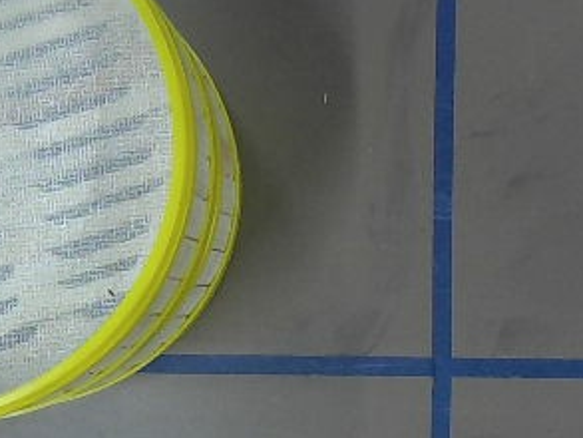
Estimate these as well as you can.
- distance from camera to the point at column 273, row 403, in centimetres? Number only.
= 47.0
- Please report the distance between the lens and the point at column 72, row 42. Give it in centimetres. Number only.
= 40.2
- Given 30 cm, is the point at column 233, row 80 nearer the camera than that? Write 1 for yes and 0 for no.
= 0
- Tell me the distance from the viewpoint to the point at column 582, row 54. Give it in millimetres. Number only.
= 467
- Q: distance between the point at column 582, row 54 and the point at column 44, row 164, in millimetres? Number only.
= 267
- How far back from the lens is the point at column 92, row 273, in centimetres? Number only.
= 39.6
